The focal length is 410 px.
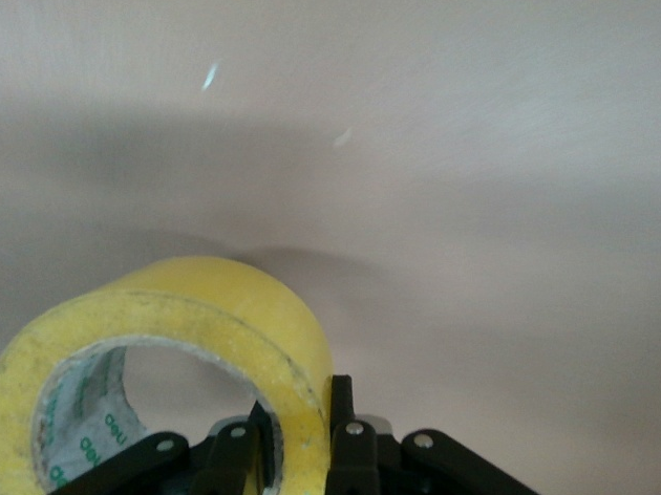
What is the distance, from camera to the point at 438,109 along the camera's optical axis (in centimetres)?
19.4

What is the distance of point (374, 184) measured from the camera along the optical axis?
20.4 cm

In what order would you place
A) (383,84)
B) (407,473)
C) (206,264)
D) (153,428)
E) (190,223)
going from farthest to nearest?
(153,428), (190,223), (383,84), (206,264), (407,473)

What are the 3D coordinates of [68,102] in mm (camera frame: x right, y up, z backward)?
(-127, 71, -197)

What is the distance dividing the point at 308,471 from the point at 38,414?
86mm

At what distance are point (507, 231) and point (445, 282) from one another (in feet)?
0.136

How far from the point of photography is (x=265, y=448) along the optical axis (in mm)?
124

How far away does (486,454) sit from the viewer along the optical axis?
0.247 metres

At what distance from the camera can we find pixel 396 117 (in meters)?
0.195

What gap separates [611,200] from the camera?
204mm

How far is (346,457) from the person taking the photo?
10.3 centimetres

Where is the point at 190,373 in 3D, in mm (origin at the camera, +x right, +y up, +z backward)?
(-79, -71, -228)

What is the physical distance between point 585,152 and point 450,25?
0.091 meters

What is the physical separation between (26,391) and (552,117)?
0.779 ft

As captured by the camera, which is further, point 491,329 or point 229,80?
point 491,329

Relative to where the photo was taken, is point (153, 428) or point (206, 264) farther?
point (153, 428)

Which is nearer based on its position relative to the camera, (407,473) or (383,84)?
(407,473)

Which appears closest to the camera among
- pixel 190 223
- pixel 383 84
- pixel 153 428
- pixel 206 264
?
pixel 206 264

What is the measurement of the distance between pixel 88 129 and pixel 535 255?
0.237 m

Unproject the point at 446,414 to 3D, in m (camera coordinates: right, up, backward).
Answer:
(0.070, -0.101, -0.241)

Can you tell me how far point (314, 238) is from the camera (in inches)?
8.38

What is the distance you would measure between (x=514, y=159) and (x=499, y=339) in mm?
99

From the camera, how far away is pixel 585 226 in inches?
8.19
